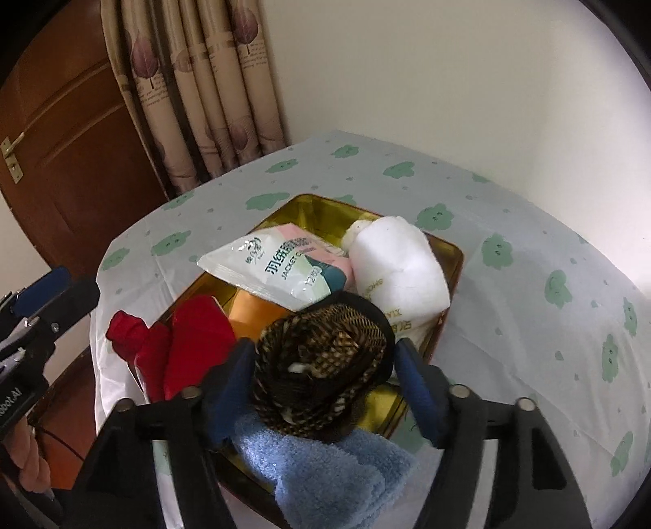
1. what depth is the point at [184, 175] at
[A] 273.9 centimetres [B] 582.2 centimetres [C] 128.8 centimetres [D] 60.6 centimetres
[D]
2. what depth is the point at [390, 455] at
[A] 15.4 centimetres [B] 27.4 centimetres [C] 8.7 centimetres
[C]
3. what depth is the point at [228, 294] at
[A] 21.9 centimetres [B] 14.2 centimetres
[A]
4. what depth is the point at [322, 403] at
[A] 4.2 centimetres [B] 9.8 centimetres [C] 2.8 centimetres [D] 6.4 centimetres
[B]
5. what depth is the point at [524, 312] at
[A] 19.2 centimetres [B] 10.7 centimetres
[A]
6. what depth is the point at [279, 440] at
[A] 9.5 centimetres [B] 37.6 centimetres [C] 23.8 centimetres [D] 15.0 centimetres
[A]
